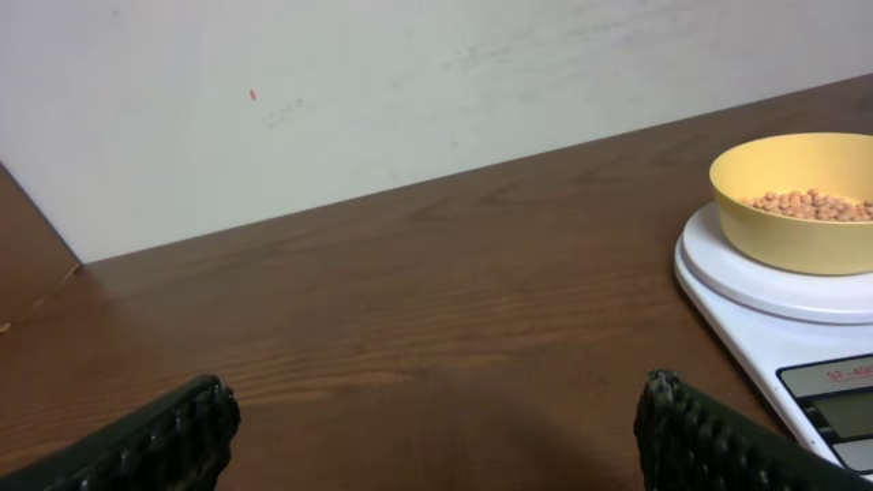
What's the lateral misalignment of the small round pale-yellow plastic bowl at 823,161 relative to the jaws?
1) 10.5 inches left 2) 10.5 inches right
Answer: 2
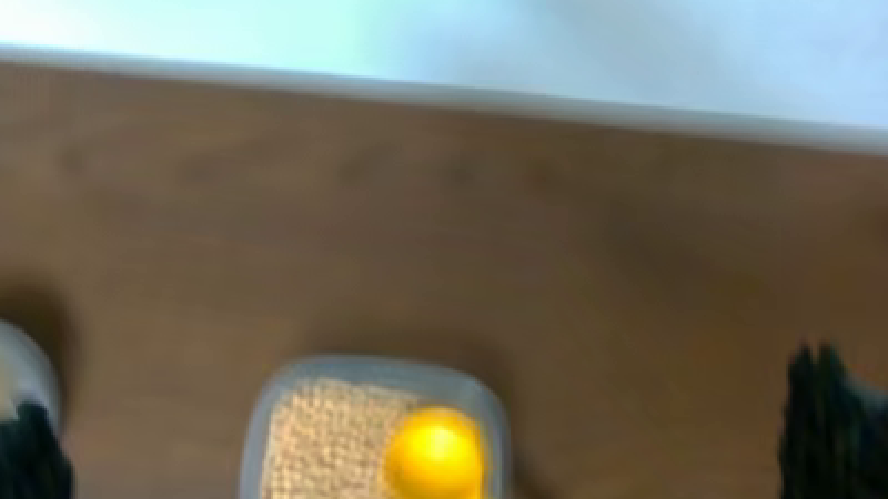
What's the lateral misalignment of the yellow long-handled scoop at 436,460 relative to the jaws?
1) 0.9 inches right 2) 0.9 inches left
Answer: 1
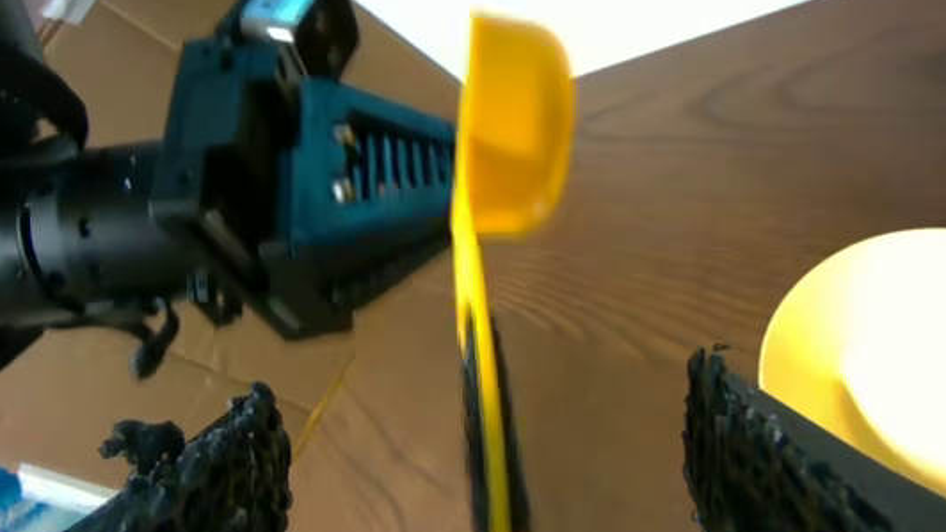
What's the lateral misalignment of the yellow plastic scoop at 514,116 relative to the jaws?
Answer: 0.5 inches right
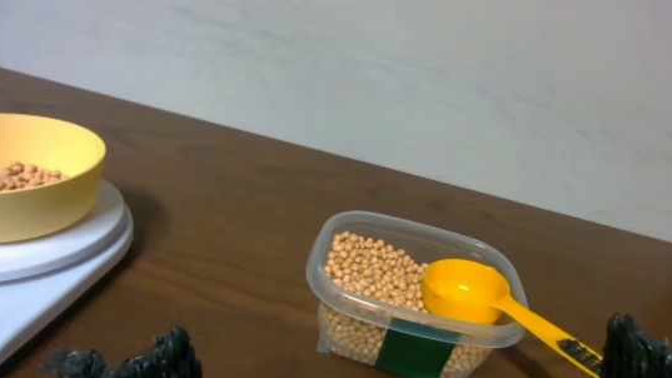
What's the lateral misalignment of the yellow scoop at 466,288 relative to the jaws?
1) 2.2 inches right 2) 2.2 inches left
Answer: 1
